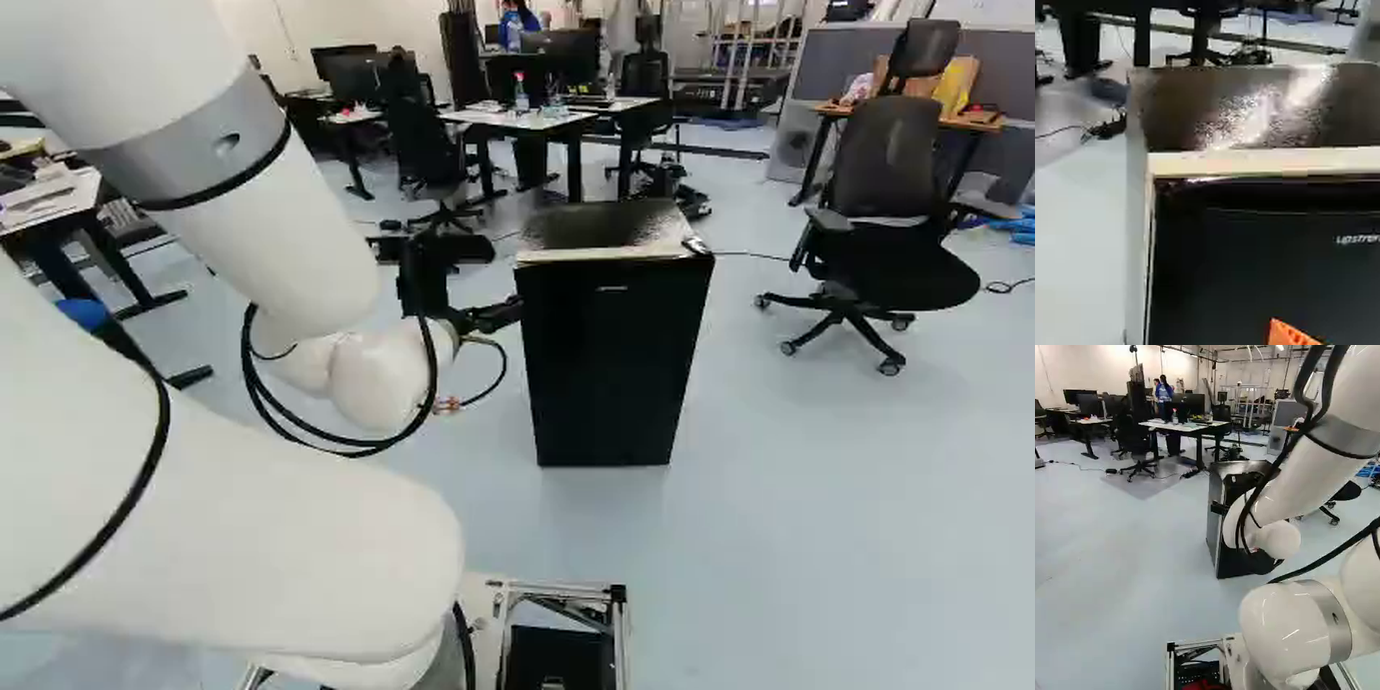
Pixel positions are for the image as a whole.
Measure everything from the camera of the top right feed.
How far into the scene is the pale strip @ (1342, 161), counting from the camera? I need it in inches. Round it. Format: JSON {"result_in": 18}
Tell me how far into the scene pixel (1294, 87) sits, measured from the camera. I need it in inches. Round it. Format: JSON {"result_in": 27}
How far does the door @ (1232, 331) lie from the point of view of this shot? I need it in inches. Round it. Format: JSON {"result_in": 20}
